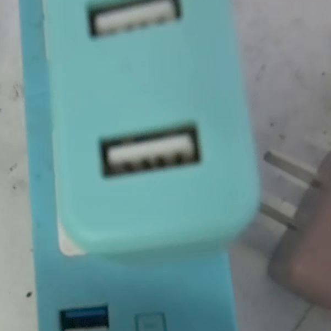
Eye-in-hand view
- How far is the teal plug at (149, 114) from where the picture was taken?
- Roughly 0.048 metres.
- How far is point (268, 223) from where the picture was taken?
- Roughly 0.119 metres.
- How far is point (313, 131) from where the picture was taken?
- Roughly 0.125 metres.
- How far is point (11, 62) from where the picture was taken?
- Roughly 0.140 metres.
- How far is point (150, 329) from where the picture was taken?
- Roughly 0.085 metres.
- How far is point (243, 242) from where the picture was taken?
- Roughly 0.118 metres.
